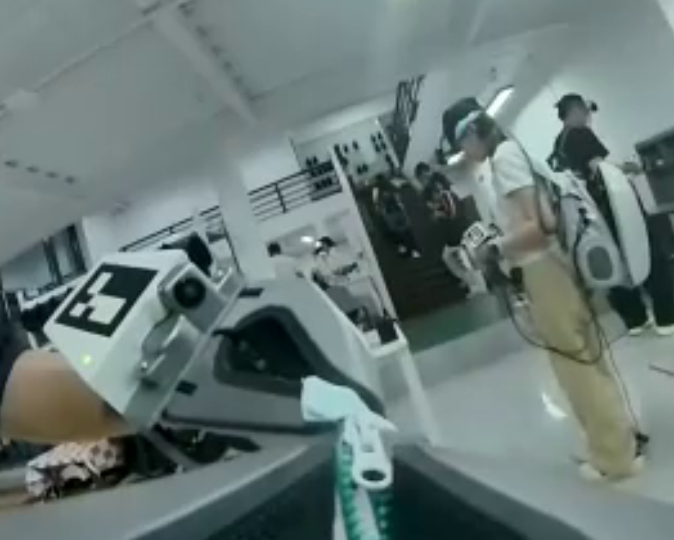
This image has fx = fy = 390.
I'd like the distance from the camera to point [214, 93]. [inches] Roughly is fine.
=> 121 inches
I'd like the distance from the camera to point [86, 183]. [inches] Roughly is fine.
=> 140 inches
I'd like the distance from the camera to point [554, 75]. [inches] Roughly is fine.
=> 147 inches
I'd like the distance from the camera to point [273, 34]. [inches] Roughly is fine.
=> 101 inches
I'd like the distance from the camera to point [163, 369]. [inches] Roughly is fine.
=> 7 inches
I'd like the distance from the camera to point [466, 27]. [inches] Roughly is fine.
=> 112 inches
